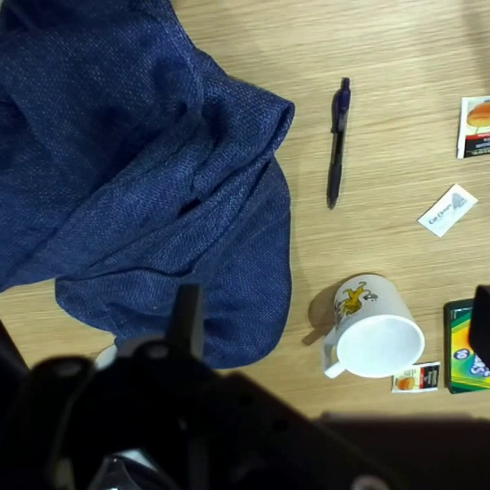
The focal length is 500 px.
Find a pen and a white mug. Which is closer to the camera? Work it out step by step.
Pen: pixel (341, 97), depth ≈ 48.0 cm
White mug: pixel (375, 339), depth ≈ 56.8 cm
Compare the depths: 48.0 < 56.8
Answer: pen
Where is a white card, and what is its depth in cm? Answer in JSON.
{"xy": [453, 205], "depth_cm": 55.5}
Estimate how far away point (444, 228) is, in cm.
57.3
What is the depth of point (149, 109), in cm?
40.6
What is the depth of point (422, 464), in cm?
8.4
